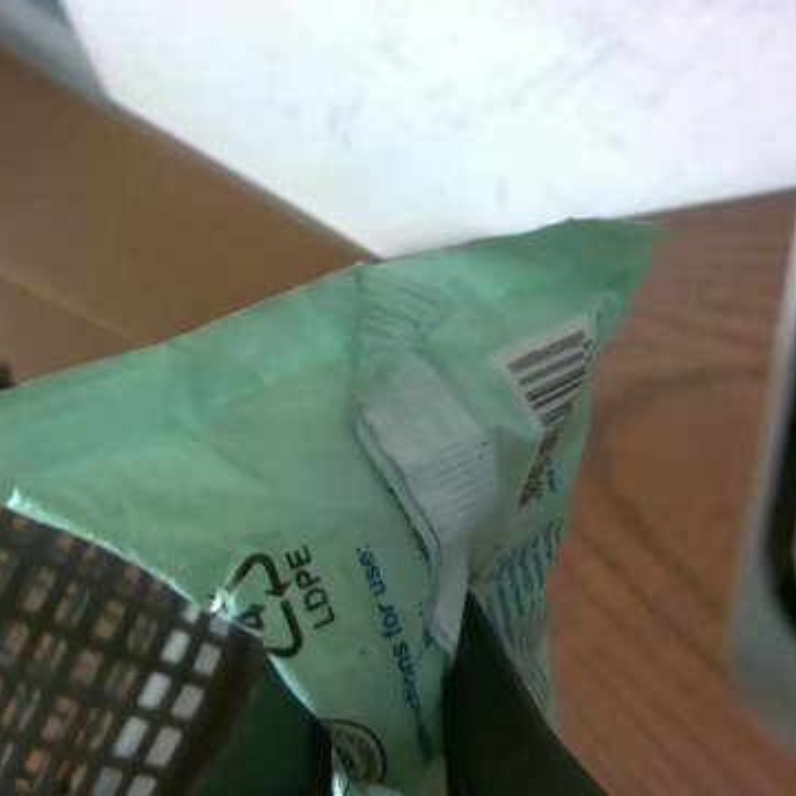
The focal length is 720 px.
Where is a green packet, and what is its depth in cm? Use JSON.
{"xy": [317, 456], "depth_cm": 7.4}
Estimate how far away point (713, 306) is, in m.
0.25
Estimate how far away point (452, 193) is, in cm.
44.2
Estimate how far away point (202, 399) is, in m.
0.07
